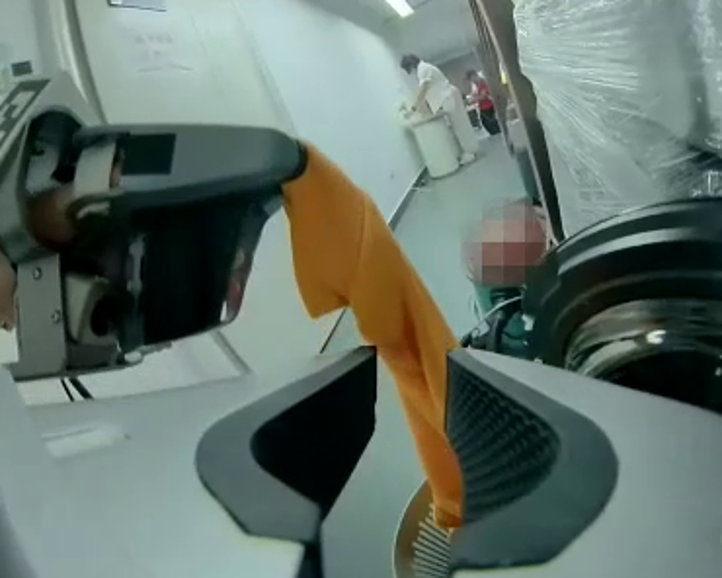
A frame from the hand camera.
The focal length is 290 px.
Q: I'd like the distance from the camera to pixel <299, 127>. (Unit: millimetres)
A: 1608mm
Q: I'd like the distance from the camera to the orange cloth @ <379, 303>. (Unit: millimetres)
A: 140mm
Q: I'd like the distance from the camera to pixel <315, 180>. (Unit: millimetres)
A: 133mm
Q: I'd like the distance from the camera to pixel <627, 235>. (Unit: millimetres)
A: 200mm
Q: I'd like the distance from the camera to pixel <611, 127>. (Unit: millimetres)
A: 322mm
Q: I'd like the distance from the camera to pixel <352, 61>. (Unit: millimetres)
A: 2345mm
